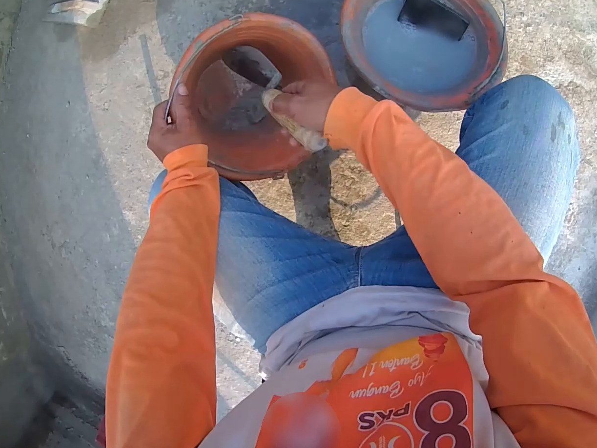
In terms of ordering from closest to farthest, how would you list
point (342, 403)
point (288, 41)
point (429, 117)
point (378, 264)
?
point (342, 403), point (378, 264), point (288, 41), point (429, 117)

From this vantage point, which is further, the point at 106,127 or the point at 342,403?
the point at 106,127

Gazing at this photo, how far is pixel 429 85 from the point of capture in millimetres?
419

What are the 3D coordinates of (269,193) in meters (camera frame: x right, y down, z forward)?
(-0.061, -0.065, 0.633)

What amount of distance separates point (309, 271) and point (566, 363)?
0.301 metres

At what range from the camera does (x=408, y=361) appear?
209 millimetres

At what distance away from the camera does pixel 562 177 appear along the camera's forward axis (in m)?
0.227

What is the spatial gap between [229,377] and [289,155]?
751 mm

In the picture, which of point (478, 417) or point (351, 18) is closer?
point (478, 417)

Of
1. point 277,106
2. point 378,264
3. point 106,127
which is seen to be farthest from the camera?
point 106,127

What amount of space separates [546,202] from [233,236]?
0.377 meters

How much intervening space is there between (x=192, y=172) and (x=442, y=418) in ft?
1.143

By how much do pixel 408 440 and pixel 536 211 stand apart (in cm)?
25.3

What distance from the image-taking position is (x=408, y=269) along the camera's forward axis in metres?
0.320

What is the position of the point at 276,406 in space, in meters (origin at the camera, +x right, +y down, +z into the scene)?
(-0.018, 0.145, 0.207)

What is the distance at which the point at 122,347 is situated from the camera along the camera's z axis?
0.759ft

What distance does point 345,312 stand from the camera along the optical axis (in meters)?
0.309

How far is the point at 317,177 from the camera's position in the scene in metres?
0.602

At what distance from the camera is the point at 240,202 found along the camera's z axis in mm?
405

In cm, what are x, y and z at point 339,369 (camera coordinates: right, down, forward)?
(3.6, 12.8, 24.2)

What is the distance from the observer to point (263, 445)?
6.77 inches

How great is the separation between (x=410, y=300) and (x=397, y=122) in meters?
0.177

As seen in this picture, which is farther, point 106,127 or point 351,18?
point 106,127
